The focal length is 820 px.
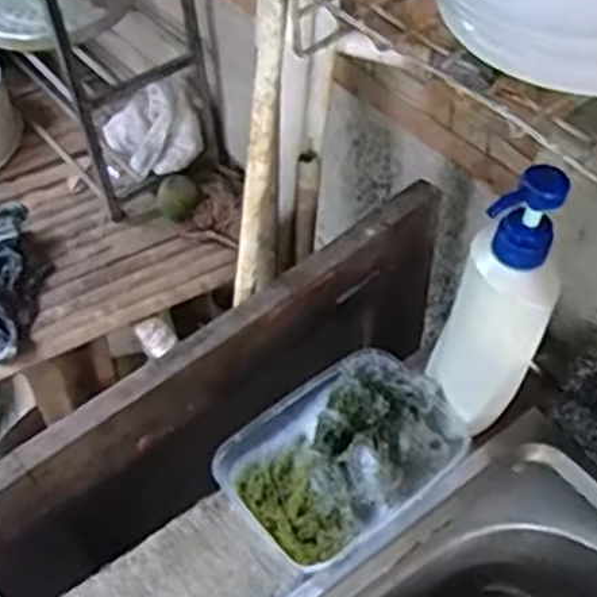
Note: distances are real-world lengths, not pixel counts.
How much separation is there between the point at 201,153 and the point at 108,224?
167 millimetres

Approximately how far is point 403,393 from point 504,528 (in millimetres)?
122

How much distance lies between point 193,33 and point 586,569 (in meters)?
0.784

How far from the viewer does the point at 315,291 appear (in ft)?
2.286

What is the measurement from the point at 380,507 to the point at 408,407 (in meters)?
0.077

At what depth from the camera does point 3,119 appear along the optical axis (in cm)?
119.3

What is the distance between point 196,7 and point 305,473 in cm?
66.7

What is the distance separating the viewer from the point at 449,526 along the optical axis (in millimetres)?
604

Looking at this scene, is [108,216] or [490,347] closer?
[490,347]

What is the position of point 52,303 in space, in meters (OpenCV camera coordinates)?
(-0.310, 0.006, 1.012)

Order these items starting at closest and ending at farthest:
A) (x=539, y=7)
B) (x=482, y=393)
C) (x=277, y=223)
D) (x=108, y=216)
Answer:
(x=539, y=7), (x=482, y=393), (x=277, y=223), (x=108, y=216)

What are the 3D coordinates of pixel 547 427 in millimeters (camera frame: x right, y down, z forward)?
(190, 98, 633)

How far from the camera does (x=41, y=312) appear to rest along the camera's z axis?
0.998 m

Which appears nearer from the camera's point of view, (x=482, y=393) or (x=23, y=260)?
(x=482, y=393)

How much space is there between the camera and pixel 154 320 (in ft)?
3.347

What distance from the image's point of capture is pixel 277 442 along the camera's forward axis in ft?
2.071

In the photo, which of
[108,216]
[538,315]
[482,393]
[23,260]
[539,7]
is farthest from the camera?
[108,216]

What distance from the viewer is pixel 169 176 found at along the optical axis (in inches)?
45.21

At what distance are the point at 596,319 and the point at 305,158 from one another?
28.9cm

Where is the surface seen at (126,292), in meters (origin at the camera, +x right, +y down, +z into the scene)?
(-0.221, -0.008, 1.038)

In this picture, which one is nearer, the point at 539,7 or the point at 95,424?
the point at 539,7

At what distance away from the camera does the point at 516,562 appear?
63.1 centimetres

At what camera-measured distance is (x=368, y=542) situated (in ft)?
1.898
